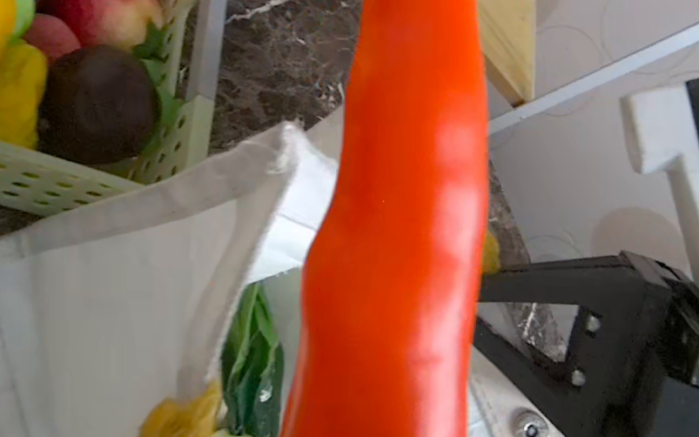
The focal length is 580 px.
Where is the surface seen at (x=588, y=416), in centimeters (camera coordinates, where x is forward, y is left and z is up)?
(23.5, -9.1, -6.9)

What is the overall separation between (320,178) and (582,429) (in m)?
0.15

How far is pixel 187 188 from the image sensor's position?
0.617 feet

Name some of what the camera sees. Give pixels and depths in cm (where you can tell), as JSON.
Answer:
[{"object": "grocery bag", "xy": [101, 292]}, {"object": "long red-orange pepper", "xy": [405, 165], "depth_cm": 7.6}]

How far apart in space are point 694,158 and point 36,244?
0.28 meters

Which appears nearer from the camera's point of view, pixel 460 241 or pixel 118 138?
pixel 460 241

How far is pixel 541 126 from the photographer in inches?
29.17

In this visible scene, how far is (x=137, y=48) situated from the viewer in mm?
343

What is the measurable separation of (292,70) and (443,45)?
44.2cm

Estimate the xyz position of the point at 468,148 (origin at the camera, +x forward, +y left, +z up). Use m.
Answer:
(0.078, -0.016, 0.009)

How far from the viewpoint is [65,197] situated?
0.29 metres

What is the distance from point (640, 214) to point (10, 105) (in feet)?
2.16

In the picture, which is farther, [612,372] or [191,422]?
[612,372]

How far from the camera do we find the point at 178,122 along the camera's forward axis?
32.1 cm

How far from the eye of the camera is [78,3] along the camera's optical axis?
326 mm

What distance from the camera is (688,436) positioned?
0.666 ft

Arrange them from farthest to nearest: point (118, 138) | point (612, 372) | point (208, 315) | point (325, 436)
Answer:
1. point (118, 138)
2. point (612, 372)
3. point (208, 315)
4. point (325, 436)

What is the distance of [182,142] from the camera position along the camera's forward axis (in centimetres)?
31.0
